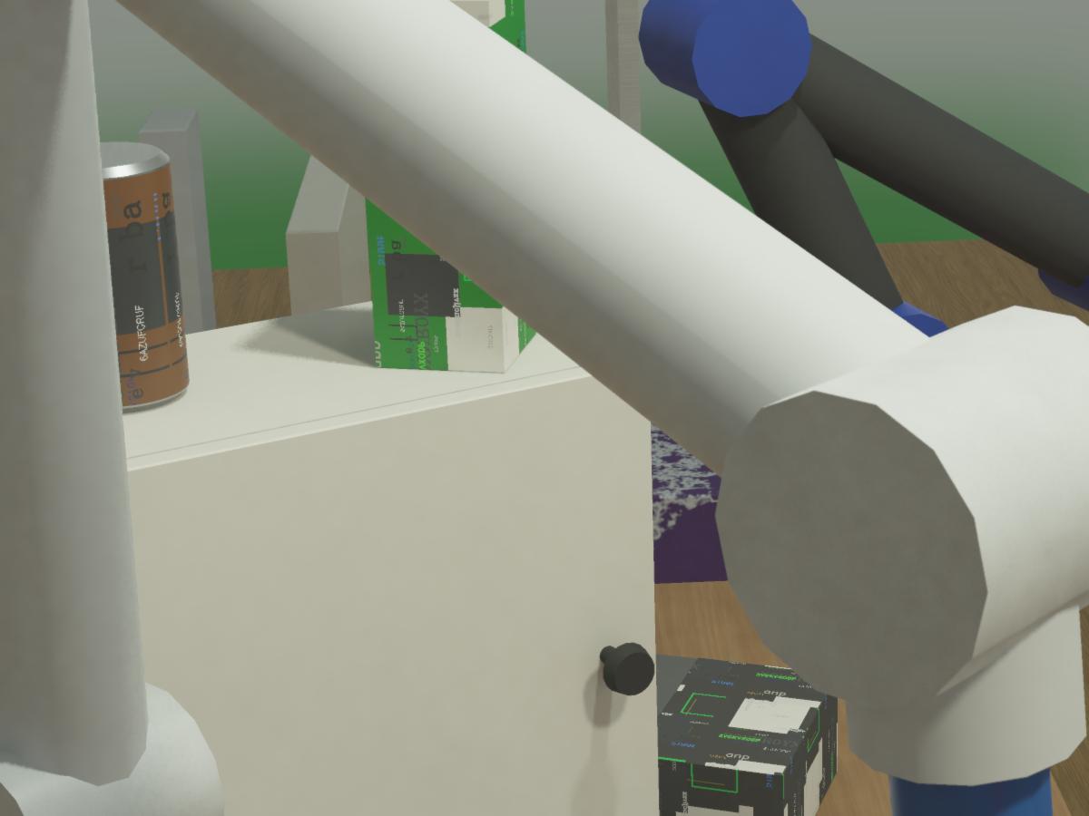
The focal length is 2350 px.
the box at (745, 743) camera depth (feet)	4.3
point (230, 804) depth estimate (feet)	3.8
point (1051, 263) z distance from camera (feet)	5.3
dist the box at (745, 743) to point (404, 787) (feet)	0.7
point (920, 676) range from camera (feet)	2.0
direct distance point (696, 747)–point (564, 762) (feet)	0.4
